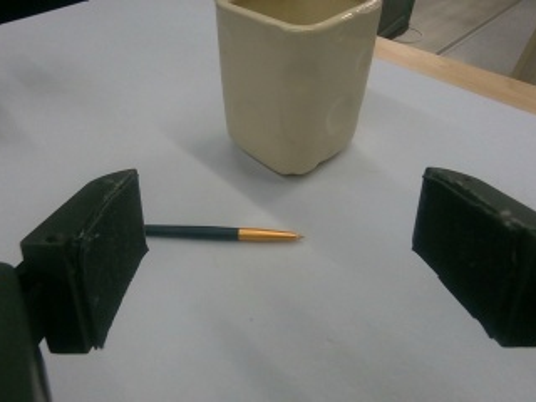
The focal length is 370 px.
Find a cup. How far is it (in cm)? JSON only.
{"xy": [295, 44], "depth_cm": 18.9}
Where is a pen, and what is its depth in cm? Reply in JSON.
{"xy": [156, 230], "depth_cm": 22.9}
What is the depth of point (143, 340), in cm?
18.3
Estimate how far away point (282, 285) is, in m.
0.204
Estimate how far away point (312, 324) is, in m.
0.187
